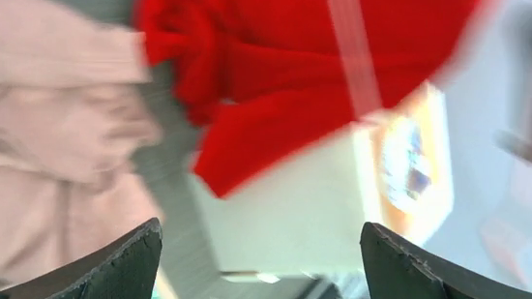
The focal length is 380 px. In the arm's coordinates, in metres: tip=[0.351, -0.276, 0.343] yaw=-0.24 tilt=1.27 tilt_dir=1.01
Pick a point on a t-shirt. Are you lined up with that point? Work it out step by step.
T-shirt: at (42, 136)
Spot straight below the gripper: (46, 253)
Offset right in the picture ≈ -0.020 m
Offset up in the picture ≈ 0.105 m
Picture right, in the arm's axes = (cos(yaw), sin(yaw)) = (cos(-0.24), sin(-0.24)) = (0.971, -0.238)
Picture up, in the arm's axes = (-sin(yaw), cos(yaw)) = (0.238, 0.971)
Move = offset right · picture right + offset up · picture up = -0.020 · (0.971, -0.238) + 0.105 · (0.238, 0.971) = (0.006, 0.107) m
Target = tip + move = (0.351, -0.276) + (0.006, 0.107) = (0.357, -0.169) m
Distance to move = √(0.006² + 0.107²) = 0.107 m
Lined up (within 0.02 m)? 0.107 ≥ 0.02, so no
